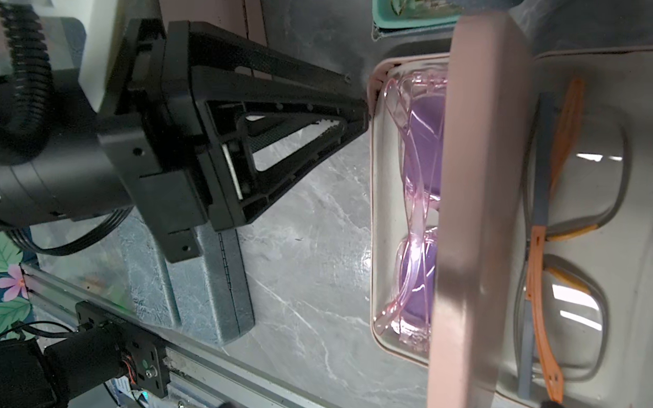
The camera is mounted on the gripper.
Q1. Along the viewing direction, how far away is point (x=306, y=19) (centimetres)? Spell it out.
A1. twenty-three centimetres

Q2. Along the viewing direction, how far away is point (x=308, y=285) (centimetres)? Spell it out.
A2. twenty-seven centimetres

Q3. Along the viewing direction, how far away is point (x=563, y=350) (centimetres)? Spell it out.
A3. sixteen centimetres

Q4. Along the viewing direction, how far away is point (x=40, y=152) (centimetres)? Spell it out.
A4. fifteen centimetres

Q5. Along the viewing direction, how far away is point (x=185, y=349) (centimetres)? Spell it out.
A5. forty-one centimetres

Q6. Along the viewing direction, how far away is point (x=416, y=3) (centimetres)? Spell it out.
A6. eighteen centimetres

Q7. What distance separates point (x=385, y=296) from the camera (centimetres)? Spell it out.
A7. twenty-three centimetres

